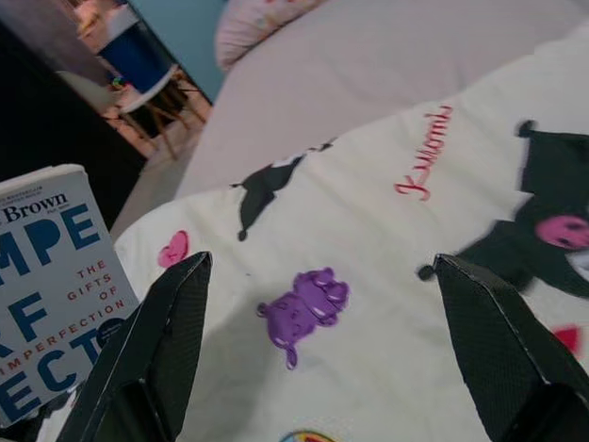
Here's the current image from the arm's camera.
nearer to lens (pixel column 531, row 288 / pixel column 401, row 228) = pixel column 531, row 288
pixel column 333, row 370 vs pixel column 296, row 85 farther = pixel column 296, row 85
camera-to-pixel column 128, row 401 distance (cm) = 6.6
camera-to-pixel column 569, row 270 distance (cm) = 30.1
